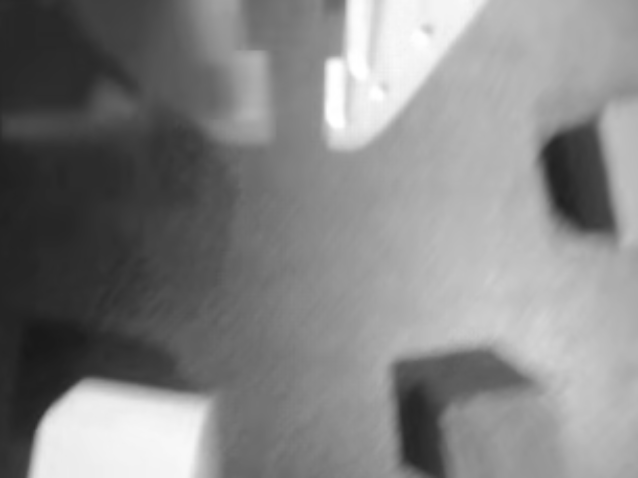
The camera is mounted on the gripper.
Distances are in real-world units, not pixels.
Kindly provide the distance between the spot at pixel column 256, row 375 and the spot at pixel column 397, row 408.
2.6 cm.

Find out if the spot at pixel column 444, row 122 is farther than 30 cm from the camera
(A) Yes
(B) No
(B)

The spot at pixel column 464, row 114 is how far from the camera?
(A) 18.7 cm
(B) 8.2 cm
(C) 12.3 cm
(C)

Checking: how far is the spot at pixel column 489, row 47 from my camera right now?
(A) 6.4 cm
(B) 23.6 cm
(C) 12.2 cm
(C)

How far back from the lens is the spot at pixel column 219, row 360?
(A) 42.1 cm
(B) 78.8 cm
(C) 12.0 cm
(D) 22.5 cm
(C)

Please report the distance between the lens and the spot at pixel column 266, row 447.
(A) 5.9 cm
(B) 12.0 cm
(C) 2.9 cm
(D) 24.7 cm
(B)

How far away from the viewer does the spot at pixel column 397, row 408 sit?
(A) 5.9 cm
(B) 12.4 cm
(B)

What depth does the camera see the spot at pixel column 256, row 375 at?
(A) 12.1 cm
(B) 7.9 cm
(A)

